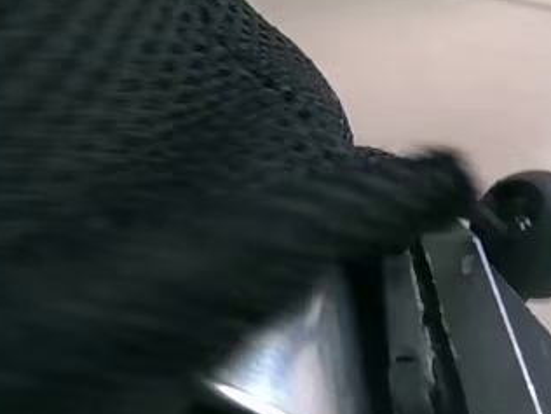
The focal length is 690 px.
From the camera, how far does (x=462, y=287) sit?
72 millimetres

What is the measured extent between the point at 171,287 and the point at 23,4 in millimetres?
29

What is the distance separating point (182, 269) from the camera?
6.5 centimetres

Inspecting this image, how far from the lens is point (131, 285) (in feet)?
0.209

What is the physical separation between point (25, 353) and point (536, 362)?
0.046 meters

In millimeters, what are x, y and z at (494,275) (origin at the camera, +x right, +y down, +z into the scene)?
(24, 7, 75)

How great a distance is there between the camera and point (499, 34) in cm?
19.9

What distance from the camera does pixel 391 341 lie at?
69 millimetres

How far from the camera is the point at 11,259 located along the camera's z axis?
6.2cm

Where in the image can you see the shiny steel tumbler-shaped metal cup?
(285, 400)

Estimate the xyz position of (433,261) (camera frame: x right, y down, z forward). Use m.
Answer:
(0.017, 0.006, 0.075)

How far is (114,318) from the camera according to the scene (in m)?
0.061

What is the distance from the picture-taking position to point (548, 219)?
101 mm
